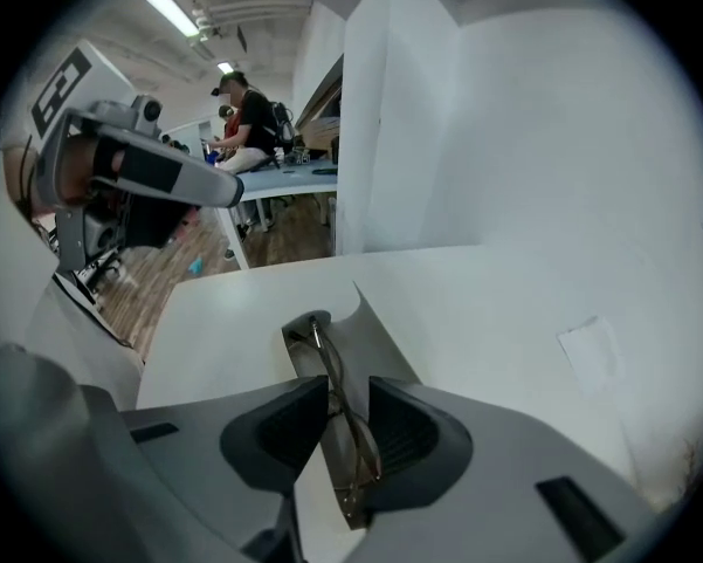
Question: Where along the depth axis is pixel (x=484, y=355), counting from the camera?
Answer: It's 168 mm away.

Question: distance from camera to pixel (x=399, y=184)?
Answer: The depth is 458 mm.

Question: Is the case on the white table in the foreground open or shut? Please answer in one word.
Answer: Open

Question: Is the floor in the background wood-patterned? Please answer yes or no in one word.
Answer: Yes

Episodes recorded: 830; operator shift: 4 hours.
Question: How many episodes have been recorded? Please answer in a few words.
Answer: 830 episodes

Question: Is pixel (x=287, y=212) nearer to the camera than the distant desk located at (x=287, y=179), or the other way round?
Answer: The nearer one is the distant desk located at (x=287, y=179).

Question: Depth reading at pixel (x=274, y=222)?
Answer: I'd estimate 2032 mm.

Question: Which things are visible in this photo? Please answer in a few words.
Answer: Gripper jaws, eyeglasses, case, tables, people, ceiling lights

